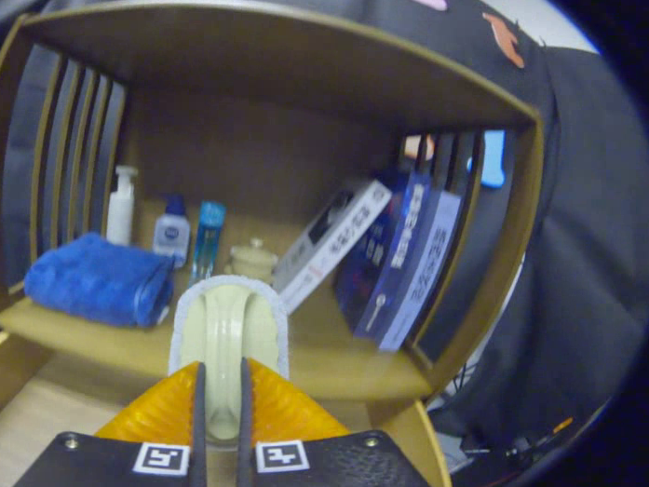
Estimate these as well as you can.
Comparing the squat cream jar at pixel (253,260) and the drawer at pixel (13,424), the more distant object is the squat cream jar.
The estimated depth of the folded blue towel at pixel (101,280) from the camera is 26.4 centimeters.
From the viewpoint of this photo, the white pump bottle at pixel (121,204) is 40.9 centimeters away.
